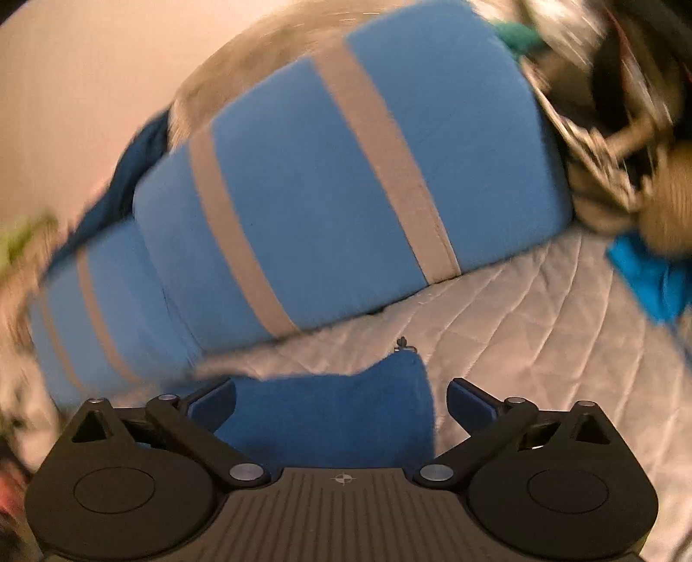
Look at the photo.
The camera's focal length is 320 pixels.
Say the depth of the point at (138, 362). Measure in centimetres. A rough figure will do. 52 cm
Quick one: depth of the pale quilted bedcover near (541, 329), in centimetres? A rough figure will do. 25 cm
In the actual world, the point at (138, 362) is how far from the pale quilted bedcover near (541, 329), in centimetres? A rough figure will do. 64 cm
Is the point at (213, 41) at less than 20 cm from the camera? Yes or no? No
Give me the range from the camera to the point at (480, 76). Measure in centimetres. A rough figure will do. 26 cm
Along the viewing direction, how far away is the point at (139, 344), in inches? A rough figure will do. 20 in
